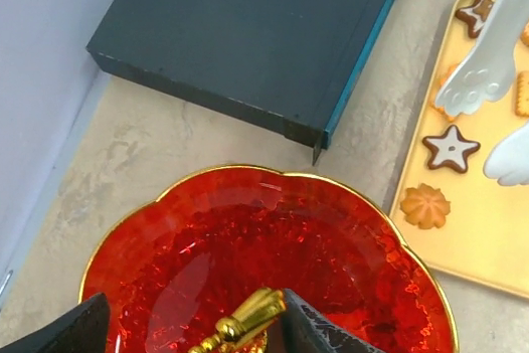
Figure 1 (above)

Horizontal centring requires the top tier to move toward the left.
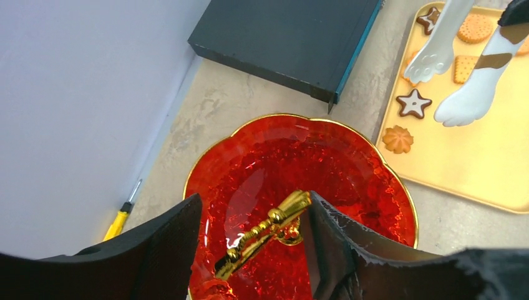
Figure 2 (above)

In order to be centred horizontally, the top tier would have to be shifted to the left.
